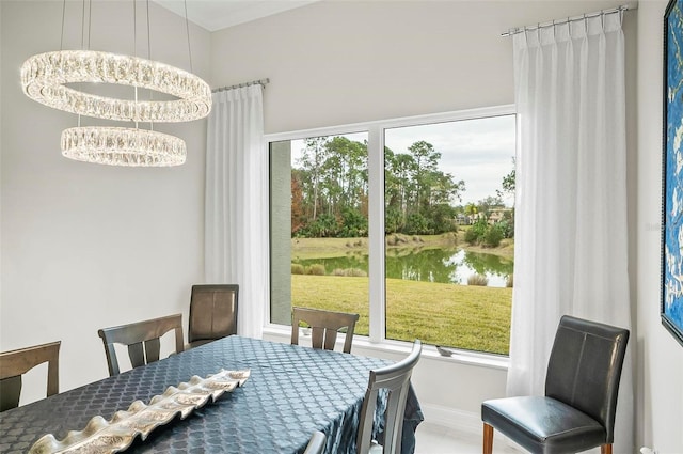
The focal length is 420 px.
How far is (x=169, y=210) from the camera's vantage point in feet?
12.1

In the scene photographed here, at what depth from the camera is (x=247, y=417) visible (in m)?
1.60

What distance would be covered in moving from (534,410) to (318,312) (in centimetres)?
128

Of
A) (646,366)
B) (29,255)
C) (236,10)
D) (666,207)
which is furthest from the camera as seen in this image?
(236,10)

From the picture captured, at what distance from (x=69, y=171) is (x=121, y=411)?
2.10 meters

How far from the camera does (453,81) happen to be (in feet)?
9.79

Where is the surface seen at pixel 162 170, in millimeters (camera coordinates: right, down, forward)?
(-1548, -490, 3637)

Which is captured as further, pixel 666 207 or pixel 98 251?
pixel 98 251

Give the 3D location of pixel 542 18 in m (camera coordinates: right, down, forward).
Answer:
(1.30, -1.34, 2.71)

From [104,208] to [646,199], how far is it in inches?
138

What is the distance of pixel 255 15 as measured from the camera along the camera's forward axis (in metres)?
3.77

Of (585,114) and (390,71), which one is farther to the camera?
(390,71)

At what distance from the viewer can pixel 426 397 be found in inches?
121

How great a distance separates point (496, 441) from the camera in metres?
2.80

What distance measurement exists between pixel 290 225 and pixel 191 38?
6.44 feet

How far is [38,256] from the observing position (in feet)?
9.18

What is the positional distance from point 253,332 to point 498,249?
2181 mm

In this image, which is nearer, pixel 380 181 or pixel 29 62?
pixel 29 62

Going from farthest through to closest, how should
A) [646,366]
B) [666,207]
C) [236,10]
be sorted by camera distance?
1. [236,10]
2. [646,366]
3. [666,207]

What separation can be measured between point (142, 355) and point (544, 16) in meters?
3.20

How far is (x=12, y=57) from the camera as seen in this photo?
268 cm

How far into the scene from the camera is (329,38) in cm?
345

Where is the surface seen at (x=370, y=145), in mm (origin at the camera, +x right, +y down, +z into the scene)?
(233, -644, 3334)
